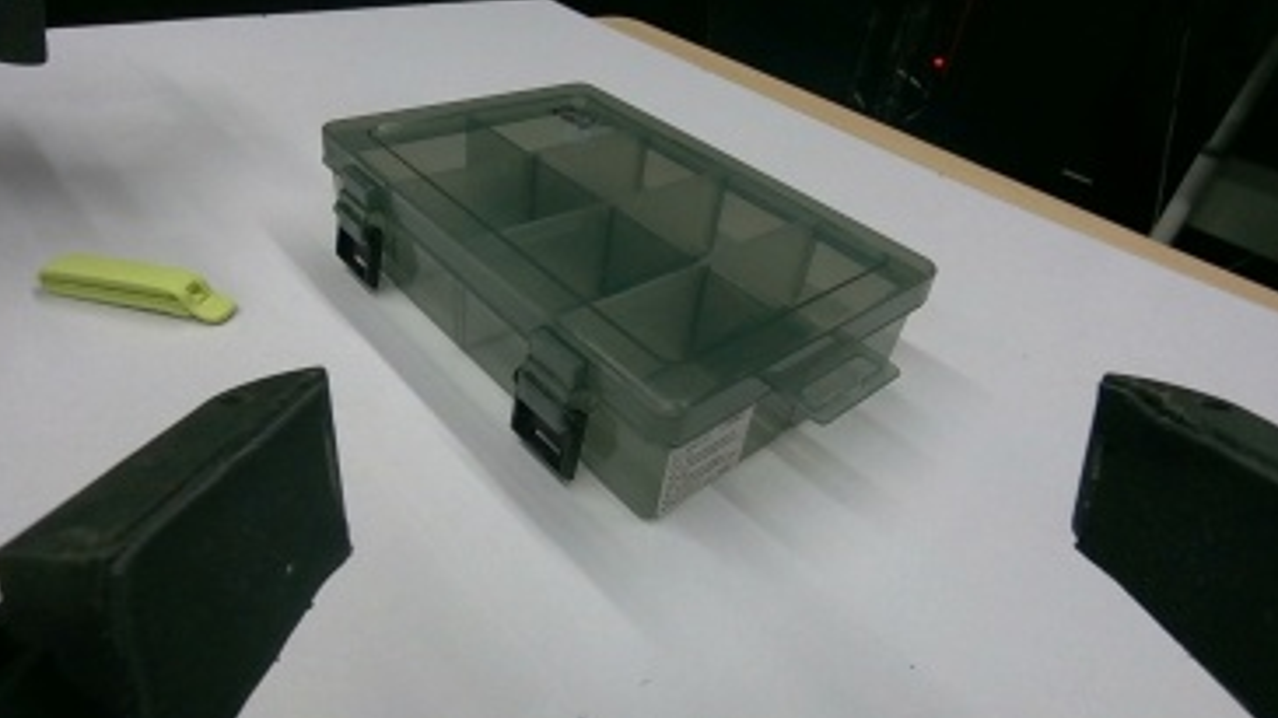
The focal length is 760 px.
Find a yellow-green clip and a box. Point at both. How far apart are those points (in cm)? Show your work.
Yellow-green clip: at (99, 278), depth: about 25.6 cm
Box: at (674, 302), depth: about 25.2 cm
Gap across the image: about 19.5 cm
Depth gap = 25.6 - 25.2 = 0.4 cm
Total distance = sqrt(gap across the image^2 + depth gap^2) = sqrt(19.5^2 + 0.4^2) = 19.5 cm
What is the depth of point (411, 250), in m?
0.267
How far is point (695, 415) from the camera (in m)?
0.194
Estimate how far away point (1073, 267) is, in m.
0.376
